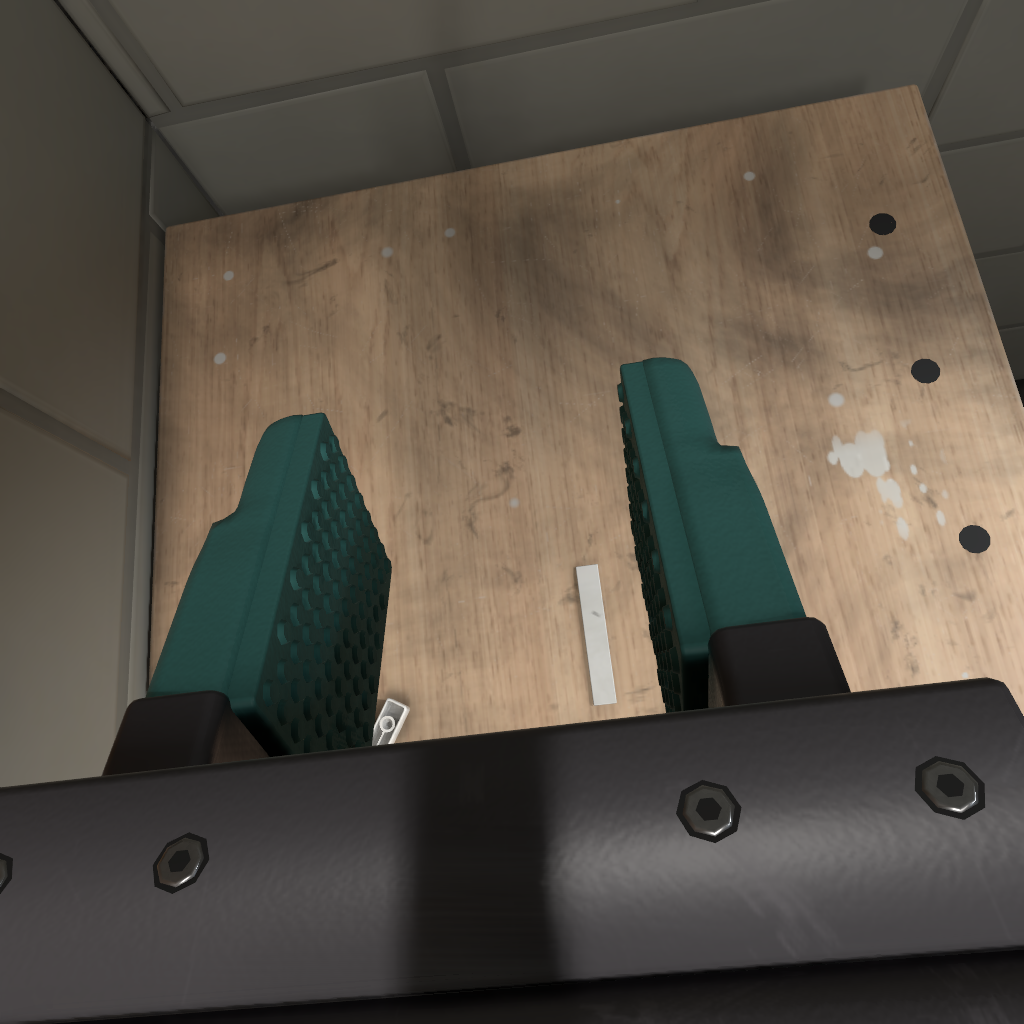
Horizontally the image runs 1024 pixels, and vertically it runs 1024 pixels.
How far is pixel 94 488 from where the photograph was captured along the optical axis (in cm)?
52.7

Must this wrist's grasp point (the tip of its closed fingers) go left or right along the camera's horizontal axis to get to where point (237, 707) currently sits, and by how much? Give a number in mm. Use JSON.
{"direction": "left", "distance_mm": 26}

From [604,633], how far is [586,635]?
0.012 metres

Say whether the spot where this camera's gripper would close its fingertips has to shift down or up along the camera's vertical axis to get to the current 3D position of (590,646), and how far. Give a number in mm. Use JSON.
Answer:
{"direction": "down", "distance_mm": 94}

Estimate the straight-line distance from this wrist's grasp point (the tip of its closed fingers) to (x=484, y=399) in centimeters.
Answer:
45.0

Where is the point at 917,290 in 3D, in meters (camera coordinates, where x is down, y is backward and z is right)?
(-0.157, -0.550, 0.287)

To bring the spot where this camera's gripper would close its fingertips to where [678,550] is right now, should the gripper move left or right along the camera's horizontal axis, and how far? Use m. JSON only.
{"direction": "right", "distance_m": 0.022}

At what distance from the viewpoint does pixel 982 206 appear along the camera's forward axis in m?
0.907

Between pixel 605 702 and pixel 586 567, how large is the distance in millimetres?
89

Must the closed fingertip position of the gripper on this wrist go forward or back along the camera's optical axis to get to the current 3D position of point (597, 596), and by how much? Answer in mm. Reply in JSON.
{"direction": "forward", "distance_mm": 387}

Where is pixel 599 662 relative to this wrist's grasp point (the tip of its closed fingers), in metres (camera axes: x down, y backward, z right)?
(0.104, -0.374, 0.060)

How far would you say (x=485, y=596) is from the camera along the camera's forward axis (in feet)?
1.745

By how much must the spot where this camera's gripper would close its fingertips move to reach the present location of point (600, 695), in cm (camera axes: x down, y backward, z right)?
(12.4, -36.8, 6.0)

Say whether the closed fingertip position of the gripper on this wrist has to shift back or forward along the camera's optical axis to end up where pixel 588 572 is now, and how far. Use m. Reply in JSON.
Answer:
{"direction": "forward", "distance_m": 0.392}

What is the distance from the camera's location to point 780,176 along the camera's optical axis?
59.2cm

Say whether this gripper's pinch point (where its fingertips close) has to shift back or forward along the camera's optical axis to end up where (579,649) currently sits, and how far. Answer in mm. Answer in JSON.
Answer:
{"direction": "forward", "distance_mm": 381}

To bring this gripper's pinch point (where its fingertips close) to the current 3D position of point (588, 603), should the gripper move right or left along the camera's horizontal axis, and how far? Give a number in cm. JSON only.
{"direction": "right", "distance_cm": 5.4}

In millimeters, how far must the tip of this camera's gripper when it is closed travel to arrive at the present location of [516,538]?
410

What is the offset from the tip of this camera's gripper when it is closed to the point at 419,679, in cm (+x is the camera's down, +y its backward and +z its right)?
(11.8, -39.1, -5.9)
